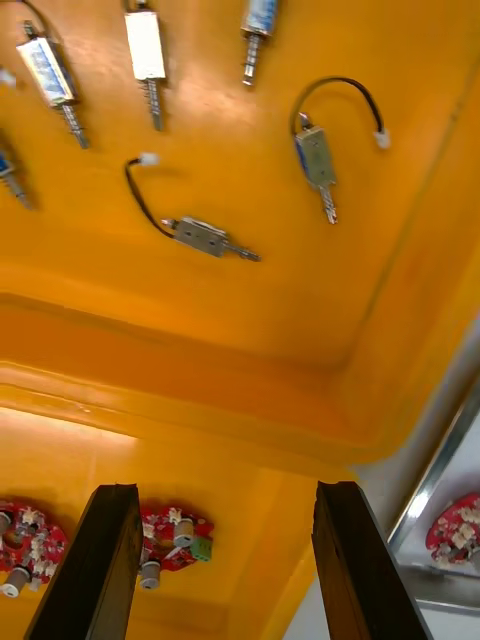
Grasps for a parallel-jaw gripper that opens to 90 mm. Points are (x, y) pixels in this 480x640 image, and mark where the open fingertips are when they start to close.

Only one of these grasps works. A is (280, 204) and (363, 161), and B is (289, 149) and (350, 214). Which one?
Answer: A

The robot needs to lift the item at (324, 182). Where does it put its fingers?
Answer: [[287, 191], [348, 167]]

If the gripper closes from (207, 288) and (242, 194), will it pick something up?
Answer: Yes

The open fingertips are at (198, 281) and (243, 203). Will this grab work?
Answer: Yes

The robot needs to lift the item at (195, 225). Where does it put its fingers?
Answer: [[207, 268], [231, 213]]

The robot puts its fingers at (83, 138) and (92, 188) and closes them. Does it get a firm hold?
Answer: No

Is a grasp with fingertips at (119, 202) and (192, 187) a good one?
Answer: No

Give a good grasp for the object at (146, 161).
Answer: [[143, 135], [149, 185]]

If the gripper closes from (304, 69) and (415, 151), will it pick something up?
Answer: No

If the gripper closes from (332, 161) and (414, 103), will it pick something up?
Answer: Yes

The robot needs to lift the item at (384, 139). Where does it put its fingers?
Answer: [[340, 126], [384, 89]]

